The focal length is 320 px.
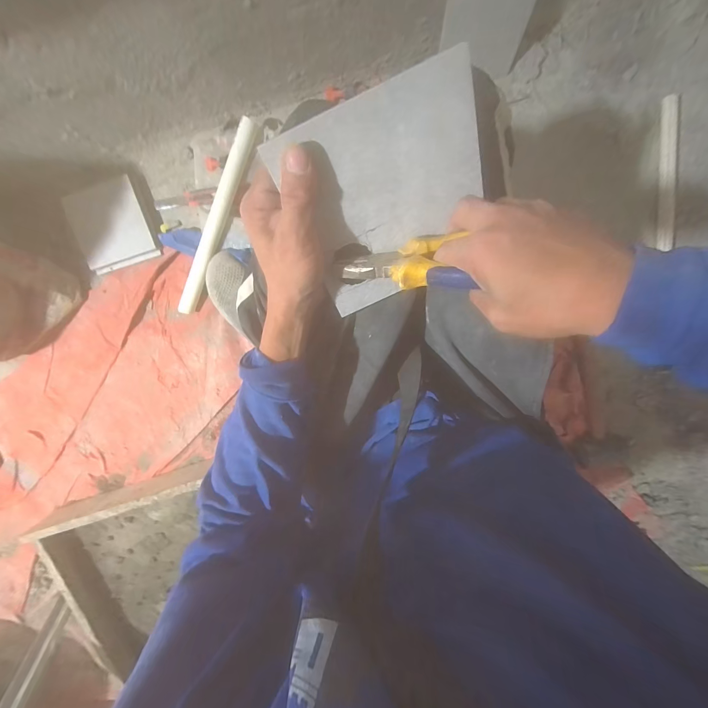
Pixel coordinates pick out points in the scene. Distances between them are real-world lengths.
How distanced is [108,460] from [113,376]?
207 mm

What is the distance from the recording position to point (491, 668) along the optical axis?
0.186 metres

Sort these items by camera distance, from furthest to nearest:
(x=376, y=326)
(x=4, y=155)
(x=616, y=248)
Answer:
1. (x=4, y=155)
2. (x=376, y=326)
3. (x=616, y=248)

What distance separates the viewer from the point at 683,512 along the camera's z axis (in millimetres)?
757

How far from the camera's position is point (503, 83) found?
61.6cm

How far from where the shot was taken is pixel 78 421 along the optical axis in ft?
2.450

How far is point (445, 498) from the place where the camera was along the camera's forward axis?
0.913ft

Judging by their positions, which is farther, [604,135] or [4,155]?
[604,135]

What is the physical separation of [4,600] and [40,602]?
3.62 inches

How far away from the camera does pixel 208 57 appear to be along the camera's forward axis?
1.548 ft

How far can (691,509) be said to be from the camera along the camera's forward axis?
757 millimetres

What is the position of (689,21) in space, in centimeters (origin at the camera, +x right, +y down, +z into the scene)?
(63.1, -62.5, 60.1)

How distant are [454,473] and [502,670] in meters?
0.139

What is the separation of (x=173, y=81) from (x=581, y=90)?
2.441 ft

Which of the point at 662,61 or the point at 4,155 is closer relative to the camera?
the point at 4,155

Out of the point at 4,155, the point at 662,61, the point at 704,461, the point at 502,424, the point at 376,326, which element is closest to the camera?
the point at 376,326

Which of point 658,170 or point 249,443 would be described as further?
point 658,170

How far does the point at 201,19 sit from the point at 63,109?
0.856 ft

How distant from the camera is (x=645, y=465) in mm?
751

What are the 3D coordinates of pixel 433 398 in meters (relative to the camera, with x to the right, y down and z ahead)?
(0.093, 0.052, 0.377)

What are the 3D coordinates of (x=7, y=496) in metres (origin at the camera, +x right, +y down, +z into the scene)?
(-0.825, 0.338, 0.761)

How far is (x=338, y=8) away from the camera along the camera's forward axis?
1.448 ft

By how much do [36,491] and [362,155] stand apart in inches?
41.38
